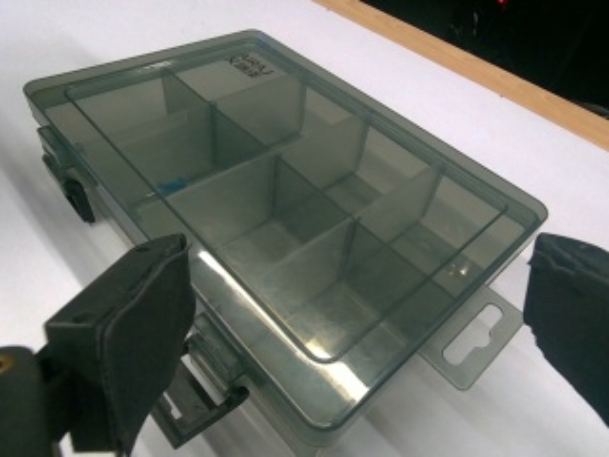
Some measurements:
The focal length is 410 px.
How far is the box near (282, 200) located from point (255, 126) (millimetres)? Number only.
62
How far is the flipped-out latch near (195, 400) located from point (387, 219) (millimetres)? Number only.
93
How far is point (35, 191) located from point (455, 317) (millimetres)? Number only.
204
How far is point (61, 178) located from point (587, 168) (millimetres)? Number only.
306
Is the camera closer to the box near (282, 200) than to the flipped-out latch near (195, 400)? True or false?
false
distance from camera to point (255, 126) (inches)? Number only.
9.2
